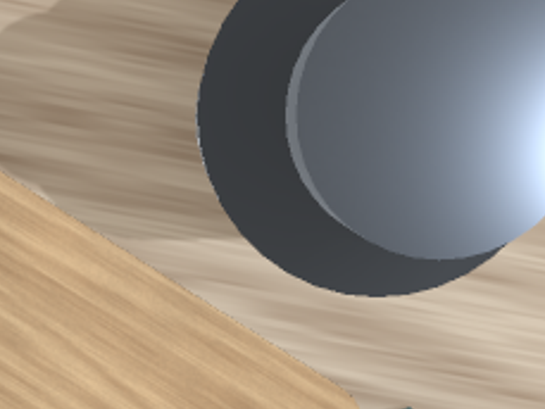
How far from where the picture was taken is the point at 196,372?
0.794ft

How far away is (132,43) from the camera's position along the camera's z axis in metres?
0.237

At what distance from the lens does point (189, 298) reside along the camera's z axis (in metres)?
0.241

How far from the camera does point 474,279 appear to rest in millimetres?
246

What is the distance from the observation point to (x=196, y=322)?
24.1 cm
